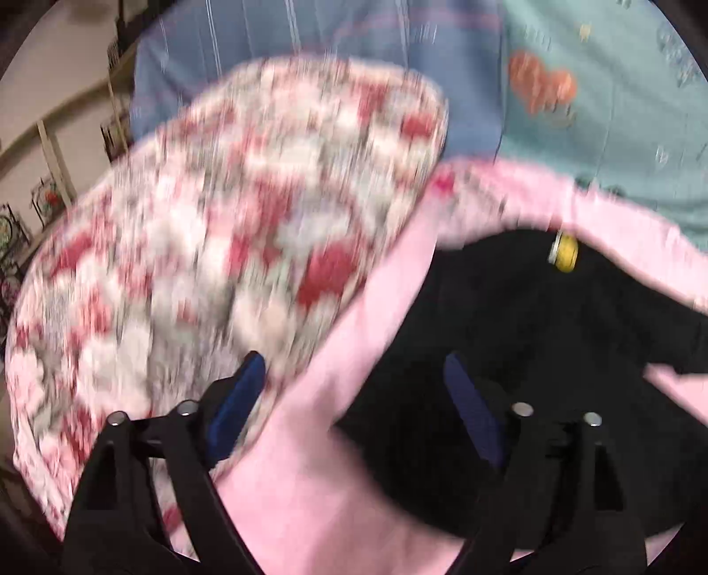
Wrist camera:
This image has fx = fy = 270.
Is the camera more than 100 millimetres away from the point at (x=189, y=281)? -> Yes
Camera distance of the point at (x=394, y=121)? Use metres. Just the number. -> 0.350
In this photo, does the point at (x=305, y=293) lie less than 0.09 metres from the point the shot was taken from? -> No
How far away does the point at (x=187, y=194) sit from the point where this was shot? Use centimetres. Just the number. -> 25.0
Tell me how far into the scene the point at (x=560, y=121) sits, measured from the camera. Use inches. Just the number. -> 14.7
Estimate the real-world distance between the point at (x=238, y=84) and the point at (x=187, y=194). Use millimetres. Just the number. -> 357
